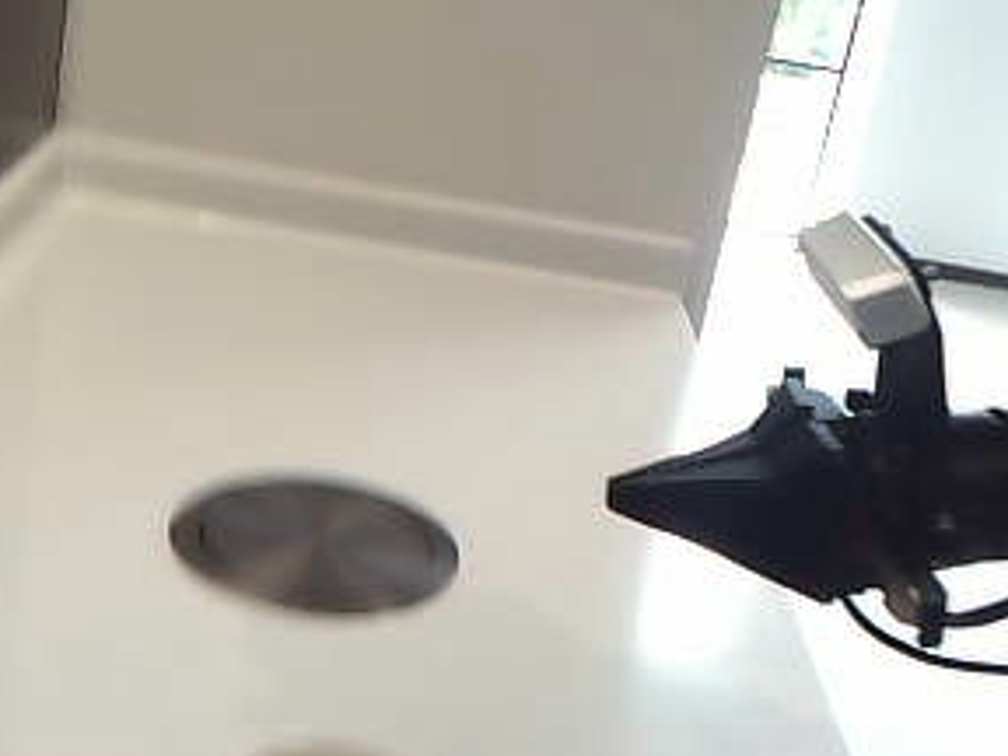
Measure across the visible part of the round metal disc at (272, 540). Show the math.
Actual size ~ 16.4 cm
Edges: (169, 529), (455, 561)
Apparent size = sqrt((455 - 169)**2 + (561 - 529)**2) = 288 px
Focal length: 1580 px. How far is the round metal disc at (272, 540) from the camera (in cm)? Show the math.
Depth = focal length * actual size / apparent size = 1580 * 16.4 / 288 = 90.0 cm
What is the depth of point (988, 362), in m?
3.807
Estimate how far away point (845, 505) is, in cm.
55.8
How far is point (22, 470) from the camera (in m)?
0.947
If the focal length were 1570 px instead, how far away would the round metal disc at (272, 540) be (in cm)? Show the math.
Depth = focal length * actual size / apparent size = 1570 * 16.4 / 288 = 89.4 cm
